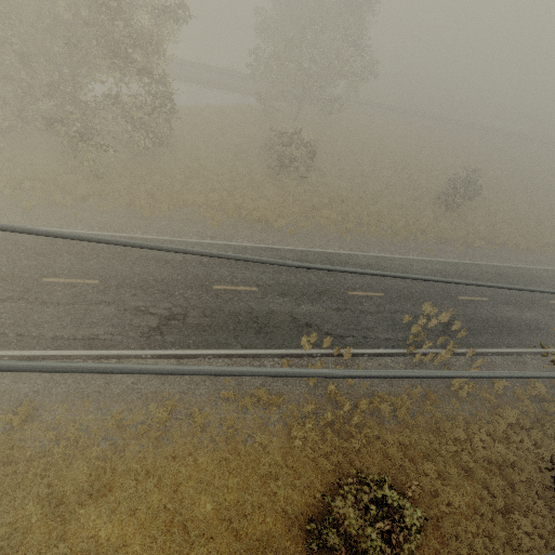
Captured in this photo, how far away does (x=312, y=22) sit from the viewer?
2660 centimetres

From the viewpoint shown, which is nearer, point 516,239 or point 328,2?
point 328,2

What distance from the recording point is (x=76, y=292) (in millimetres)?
15368

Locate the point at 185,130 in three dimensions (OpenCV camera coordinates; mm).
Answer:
(-7680, -12370, 28910)

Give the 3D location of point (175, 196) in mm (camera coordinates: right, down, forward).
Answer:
(-6496, -5230, 22194)

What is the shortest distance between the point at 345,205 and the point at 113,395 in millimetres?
19965

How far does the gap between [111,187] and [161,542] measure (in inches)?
734

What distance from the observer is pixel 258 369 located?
96.5 inches

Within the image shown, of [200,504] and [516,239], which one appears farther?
[516,239]

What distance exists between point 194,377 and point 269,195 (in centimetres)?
1466

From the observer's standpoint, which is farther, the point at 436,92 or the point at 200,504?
the point at 436,92

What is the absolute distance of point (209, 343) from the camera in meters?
15.2

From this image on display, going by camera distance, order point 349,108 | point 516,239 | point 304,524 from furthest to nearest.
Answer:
point 349,108 → point 516,239 → point 304,524

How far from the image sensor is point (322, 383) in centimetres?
1523

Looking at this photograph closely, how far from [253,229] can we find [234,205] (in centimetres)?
289

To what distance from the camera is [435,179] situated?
33688 mm

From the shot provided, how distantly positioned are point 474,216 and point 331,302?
19.7 m

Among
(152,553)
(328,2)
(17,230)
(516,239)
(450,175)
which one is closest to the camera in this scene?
(17,230)

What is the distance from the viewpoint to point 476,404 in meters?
16.3

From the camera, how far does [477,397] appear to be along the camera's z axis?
1653 centimetres

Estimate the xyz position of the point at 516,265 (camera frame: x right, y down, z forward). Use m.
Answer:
(17.85, -0.92, 25.53)
